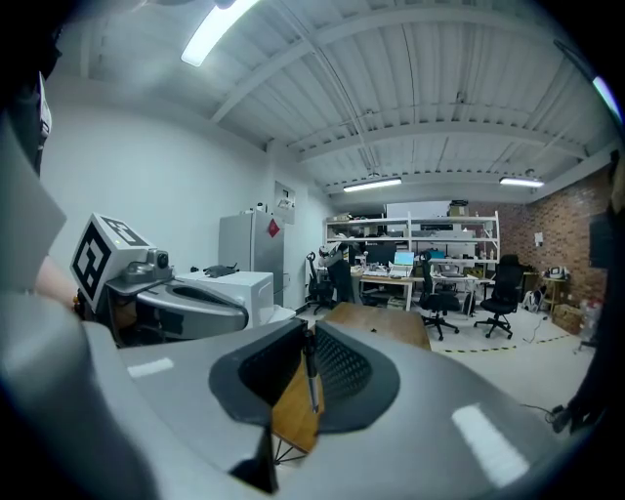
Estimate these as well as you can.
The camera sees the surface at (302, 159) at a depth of 2.32 metres.
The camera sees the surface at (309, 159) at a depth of 2.27 metres.
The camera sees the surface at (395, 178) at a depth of 2.37 metres.
